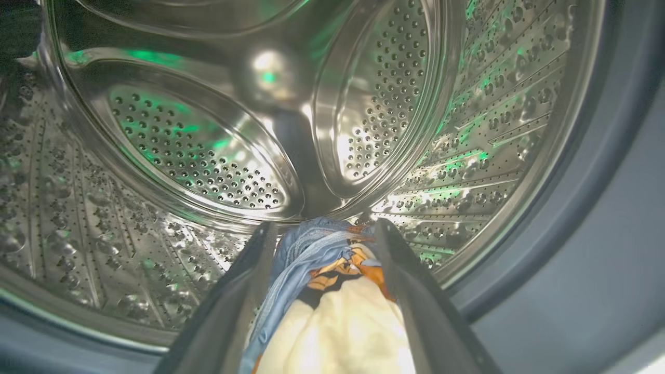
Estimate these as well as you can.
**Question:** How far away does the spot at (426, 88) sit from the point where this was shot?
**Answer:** 318 millimeters

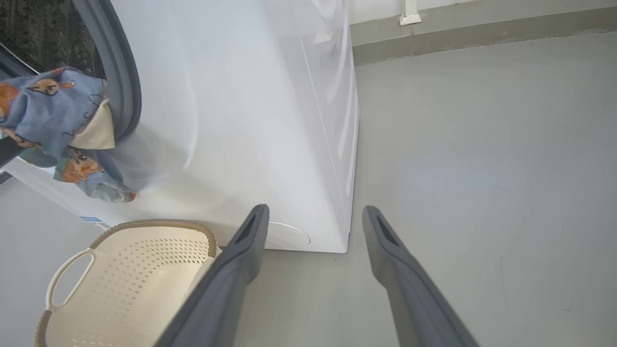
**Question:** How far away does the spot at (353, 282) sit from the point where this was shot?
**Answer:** 383 millimeters

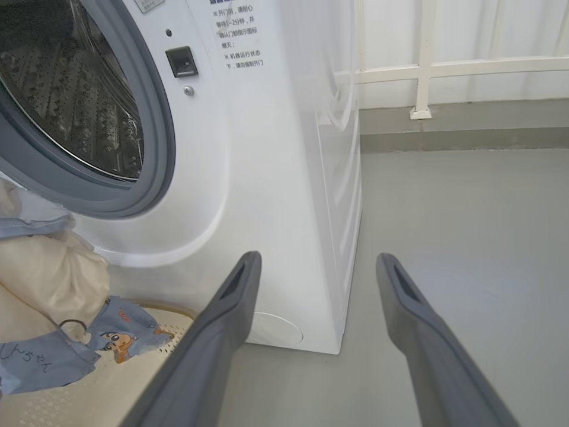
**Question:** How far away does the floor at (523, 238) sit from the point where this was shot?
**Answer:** 551 millimeters

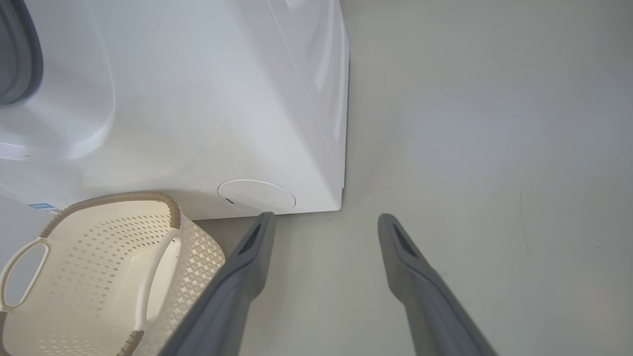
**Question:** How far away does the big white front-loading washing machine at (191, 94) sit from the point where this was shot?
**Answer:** 204 millimeters

